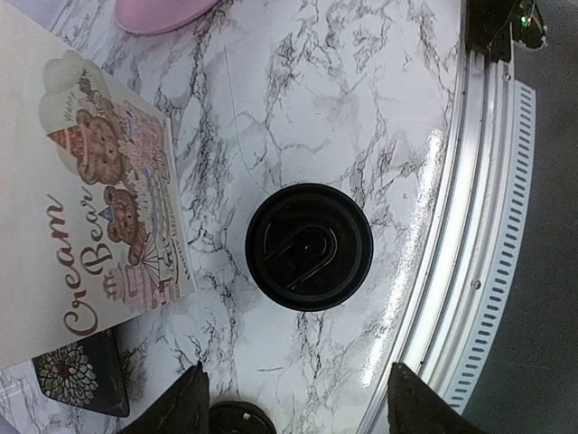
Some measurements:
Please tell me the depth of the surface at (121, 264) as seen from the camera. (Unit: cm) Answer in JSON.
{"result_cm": 19.5}
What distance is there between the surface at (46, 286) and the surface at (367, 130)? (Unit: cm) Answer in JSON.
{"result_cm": 31.7}
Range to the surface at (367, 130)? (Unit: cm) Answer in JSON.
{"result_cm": 31.7}
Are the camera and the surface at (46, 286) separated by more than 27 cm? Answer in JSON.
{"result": false}
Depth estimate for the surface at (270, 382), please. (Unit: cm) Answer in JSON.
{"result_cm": 31.3}
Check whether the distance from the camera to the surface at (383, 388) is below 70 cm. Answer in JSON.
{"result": true}
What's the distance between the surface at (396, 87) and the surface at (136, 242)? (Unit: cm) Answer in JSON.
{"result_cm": 31.3}
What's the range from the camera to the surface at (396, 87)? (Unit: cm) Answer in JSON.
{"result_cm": 31.7}
